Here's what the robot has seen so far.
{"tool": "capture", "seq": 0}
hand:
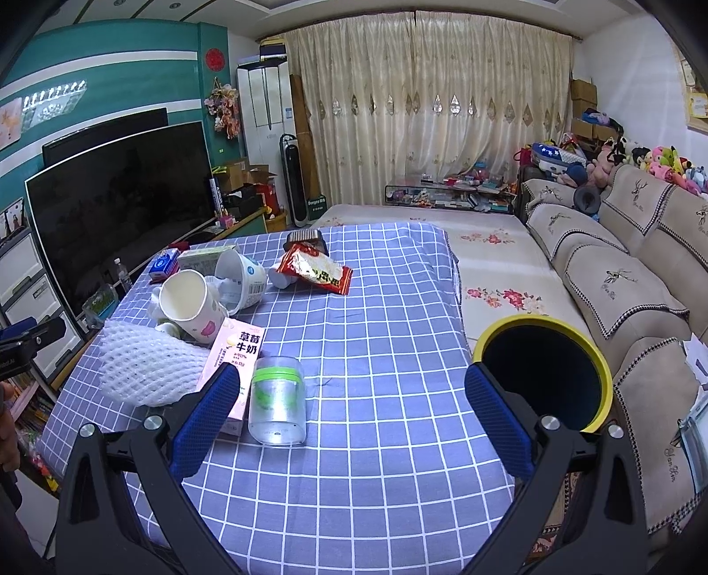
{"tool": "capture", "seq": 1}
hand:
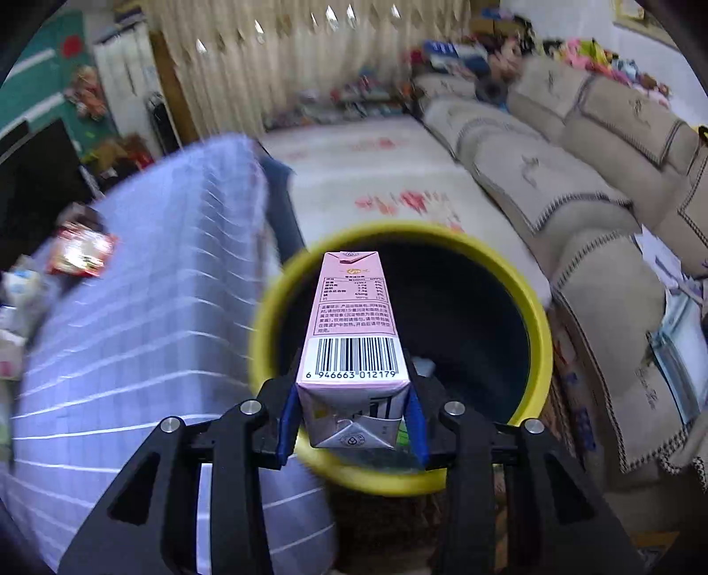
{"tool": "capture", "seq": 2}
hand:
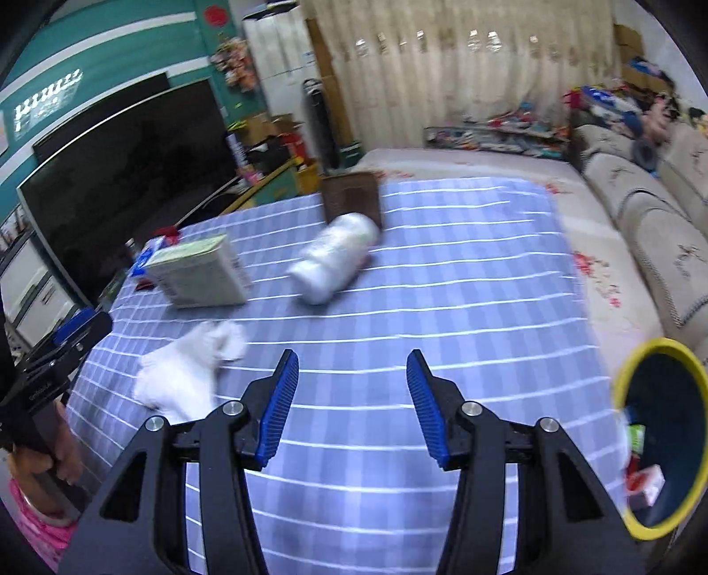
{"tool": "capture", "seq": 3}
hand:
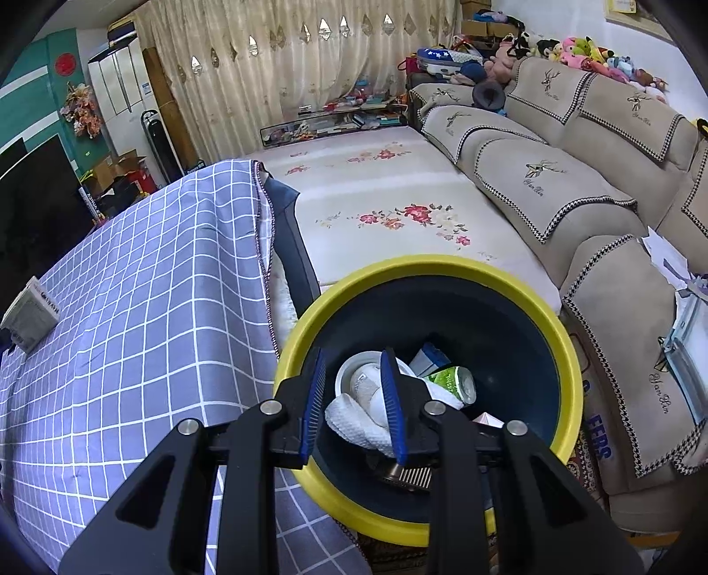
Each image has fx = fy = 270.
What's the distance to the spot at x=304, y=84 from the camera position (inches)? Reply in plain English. Maybe 78.2in.
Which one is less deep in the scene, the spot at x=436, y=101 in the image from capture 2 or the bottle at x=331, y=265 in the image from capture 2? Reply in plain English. It's the bottle at x=331, y=265 in the image from capture 2.
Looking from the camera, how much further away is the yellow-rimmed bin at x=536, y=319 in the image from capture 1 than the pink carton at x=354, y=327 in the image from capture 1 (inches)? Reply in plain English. Approximately 2.6in.
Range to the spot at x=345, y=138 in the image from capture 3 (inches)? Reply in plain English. Approximately 73.9in.
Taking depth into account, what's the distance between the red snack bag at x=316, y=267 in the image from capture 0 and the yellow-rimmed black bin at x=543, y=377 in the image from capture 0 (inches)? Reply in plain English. They're about 17.5in apart.
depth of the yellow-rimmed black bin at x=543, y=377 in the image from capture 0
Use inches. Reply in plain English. The depth is 15.2in.
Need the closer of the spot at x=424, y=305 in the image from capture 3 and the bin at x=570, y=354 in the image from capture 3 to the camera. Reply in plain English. I'd say the bin at x=570, y=354 in the image from capture 3.
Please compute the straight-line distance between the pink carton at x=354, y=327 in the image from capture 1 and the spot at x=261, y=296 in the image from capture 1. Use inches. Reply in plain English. Around 6.5in.
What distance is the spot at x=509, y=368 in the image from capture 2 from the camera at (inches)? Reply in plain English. 6.3in or so.
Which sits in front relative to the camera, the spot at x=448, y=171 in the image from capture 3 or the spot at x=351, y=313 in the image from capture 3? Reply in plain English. The spot at x=351, y=313 in the image from capture 3 is closer to the camera.
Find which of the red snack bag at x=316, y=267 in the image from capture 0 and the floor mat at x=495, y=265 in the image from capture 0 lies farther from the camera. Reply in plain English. Probably the floor mat.
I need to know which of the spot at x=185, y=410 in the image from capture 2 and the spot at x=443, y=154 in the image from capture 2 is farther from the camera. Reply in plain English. I think the spot at x=443, y=154 in the image from capture 2.
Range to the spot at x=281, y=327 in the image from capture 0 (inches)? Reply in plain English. Approximately 13.7in.
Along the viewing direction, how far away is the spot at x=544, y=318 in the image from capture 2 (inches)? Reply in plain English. It's roughly 7.0in from the lens.
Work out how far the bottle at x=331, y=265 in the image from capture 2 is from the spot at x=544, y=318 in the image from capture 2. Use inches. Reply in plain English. Looks like 7.1in.
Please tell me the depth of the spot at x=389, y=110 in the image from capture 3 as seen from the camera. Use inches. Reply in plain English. Somewhere near 76.3in.
